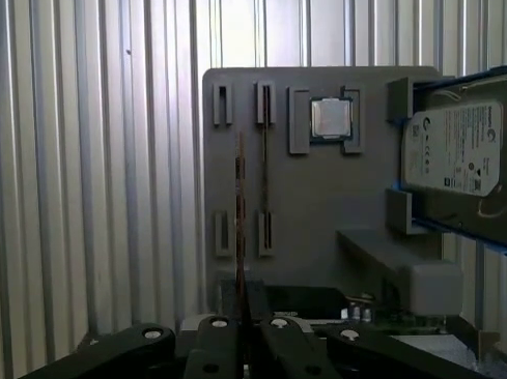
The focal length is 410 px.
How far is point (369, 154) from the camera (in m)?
0.36
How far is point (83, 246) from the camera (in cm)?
36.6
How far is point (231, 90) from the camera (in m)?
0.34
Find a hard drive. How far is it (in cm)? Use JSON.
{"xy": [472, 134], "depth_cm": 26.0}
